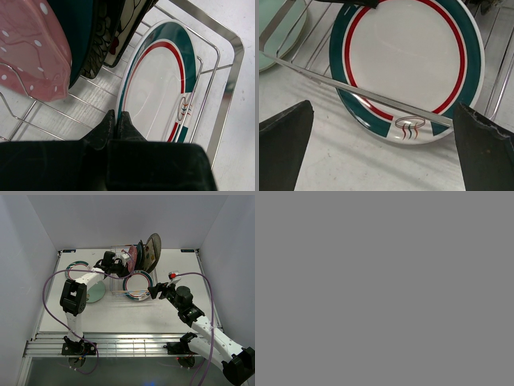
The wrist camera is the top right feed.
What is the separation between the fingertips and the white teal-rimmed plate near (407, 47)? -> 19.9 centimetres
